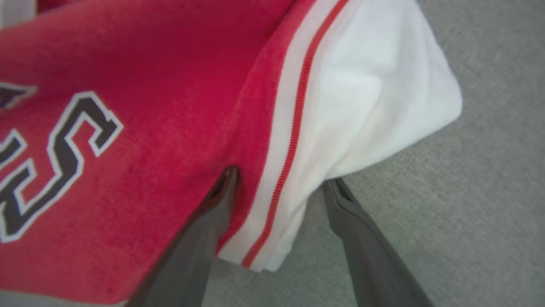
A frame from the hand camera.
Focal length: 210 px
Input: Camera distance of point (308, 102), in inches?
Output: The depth is 3.2 in.
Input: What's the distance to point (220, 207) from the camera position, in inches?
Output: I'd say 3.1 in.
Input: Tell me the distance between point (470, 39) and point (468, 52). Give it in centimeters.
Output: About 0.6 cm apart.
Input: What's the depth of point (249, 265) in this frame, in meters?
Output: 0.091 m, roughly.
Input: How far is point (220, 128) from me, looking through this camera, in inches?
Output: Around 3.7 in.
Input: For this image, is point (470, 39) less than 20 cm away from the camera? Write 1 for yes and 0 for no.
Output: 1
